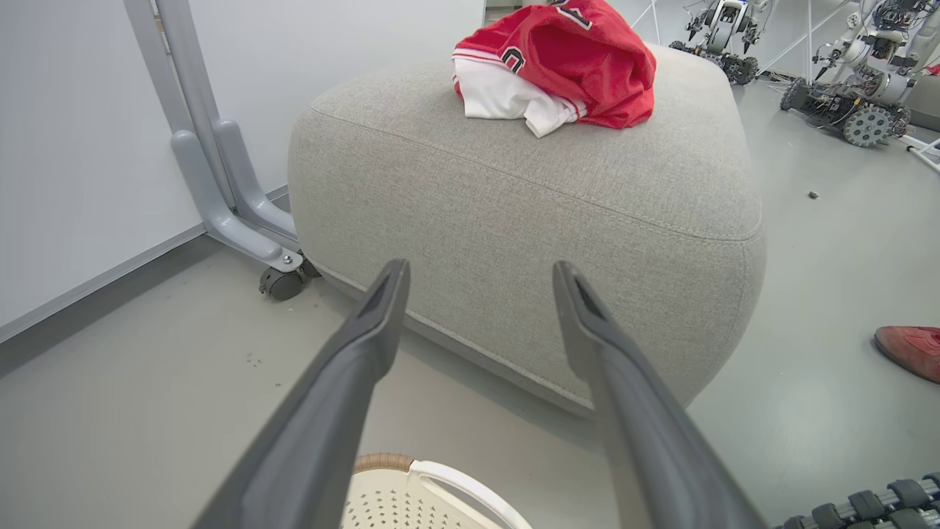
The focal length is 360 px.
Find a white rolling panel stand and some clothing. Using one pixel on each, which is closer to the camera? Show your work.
White rolling panel stand: pixel (207, 142), depth ≈ 56.6 cm
Clothing: pixel (562, 46), depth ≈ 31.6 cm
Depths: 31.6 < 56.6
Answer: clothing
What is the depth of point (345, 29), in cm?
73.0
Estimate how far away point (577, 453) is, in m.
0.460
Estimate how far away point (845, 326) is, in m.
0.694
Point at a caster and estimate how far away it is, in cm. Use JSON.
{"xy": [282, 285], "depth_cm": 58.0}
